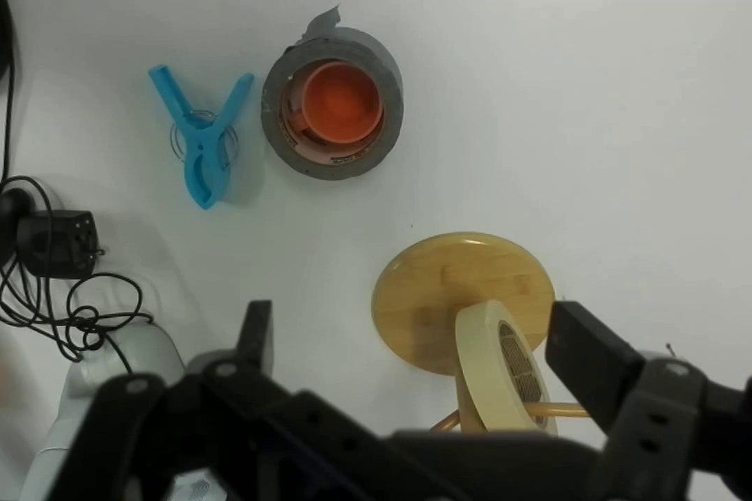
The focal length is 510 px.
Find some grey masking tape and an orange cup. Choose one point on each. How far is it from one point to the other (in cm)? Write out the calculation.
Grey masking tape: at (324, 161), depth ~ 38.3 cm
Orange cup: at (342, 106), depth ~ 39.6 cm
Gap in the image plane ~ 4.7 cm
Depth gap = 39.6 - 38.3 = 1.3 cm
Distance = sqrt(gap in the image plane**2 + depth gap**2) = sqrt(4.7**2 + 1.3**2) = 4.9 cm
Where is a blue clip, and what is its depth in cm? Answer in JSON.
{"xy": [206, 162], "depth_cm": 44.4}
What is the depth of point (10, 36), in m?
0.42
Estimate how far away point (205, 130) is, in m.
0.41
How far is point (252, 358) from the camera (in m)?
0.12
